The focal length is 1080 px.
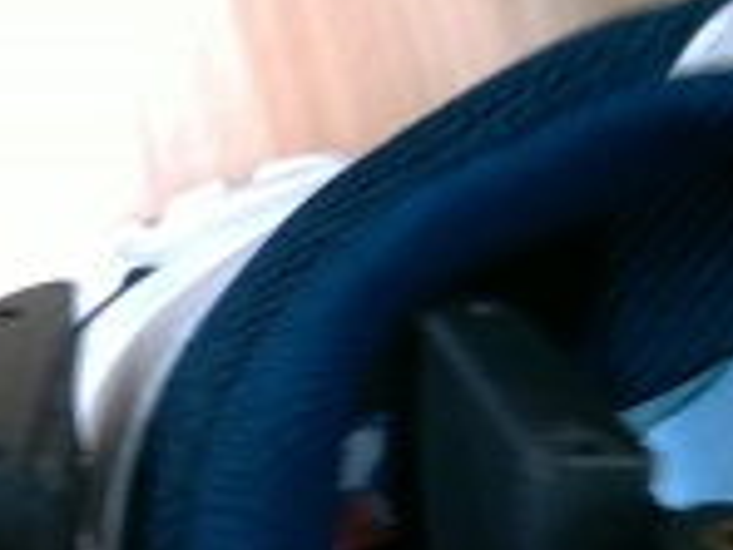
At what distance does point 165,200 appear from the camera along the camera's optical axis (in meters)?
0.166

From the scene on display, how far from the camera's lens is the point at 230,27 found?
0.167m

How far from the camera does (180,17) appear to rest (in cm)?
16.6

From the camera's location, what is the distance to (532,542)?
7.4cm

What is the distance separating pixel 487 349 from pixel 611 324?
0.128 ft

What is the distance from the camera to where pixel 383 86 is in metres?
0.169

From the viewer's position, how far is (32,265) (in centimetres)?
16.5

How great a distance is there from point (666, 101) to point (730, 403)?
48mm

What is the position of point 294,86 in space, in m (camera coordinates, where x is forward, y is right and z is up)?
(0.168, -0.012, 0.029)

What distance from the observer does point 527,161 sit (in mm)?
94

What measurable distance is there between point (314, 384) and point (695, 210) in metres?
0.058

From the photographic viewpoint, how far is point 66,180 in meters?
0.165

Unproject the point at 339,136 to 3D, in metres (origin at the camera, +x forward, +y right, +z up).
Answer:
(0.169, -0.005, 0.021)
